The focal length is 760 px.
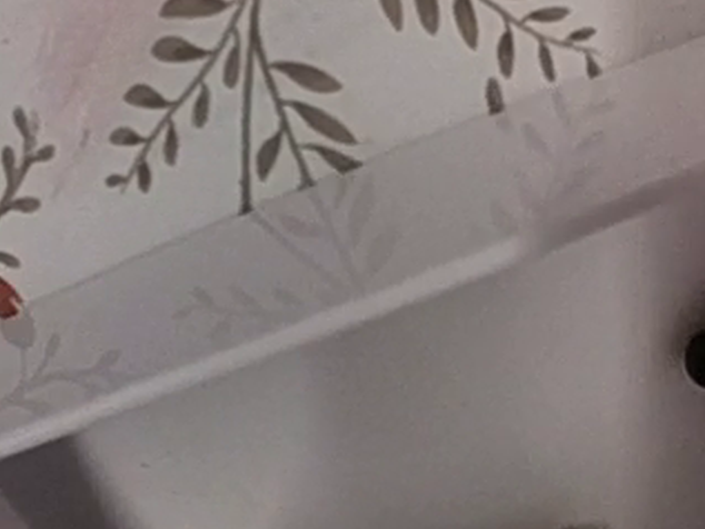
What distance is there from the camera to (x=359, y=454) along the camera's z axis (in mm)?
100

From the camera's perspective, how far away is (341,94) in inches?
3.29

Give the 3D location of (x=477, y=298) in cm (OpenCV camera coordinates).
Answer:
(1.5, 0.4, 9.2)

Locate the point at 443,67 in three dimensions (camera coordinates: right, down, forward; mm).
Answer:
(10, -22, 83)

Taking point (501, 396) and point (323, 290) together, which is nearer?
point (323, 290)

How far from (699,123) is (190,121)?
0.178 ft

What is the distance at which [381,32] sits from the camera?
0.266ft

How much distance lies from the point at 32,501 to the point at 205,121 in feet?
0.200

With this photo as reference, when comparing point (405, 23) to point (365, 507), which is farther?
point (365, 507)

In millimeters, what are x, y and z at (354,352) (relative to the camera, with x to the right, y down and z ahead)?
(0, 11, 94)

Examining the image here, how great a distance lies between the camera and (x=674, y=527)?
0.108 m

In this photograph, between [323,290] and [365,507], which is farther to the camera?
[365,507]

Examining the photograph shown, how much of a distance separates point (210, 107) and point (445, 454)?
0.055 m

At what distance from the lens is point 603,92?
0.079 m

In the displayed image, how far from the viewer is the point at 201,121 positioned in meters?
0.084

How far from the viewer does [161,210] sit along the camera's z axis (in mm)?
87

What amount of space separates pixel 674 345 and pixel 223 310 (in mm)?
62

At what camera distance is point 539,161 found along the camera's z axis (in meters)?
0.069

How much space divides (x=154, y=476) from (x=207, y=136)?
4.8 cm

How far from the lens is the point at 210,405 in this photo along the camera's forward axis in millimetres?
97
